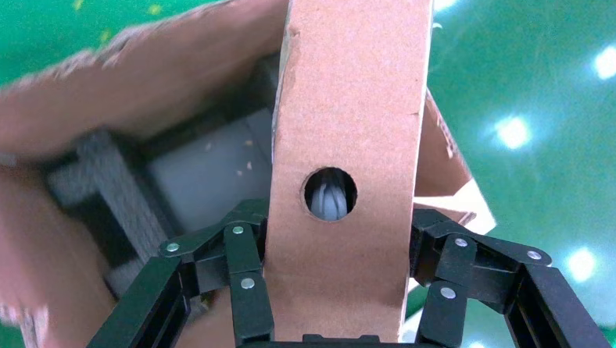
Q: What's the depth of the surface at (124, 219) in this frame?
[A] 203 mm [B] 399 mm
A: B
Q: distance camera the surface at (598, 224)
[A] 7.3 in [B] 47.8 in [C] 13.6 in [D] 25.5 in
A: D
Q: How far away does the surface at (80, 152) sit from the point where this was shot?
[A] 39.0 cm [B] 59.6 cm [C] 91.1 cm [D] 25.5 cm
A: A
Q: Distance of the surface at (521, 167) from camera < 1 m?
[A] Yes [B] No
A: A
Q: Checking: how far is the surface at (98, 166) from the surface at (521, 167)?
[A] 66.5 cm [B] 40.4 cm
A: A
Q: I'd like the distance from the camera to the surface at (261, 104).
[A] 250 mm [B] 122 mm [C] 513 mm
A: C
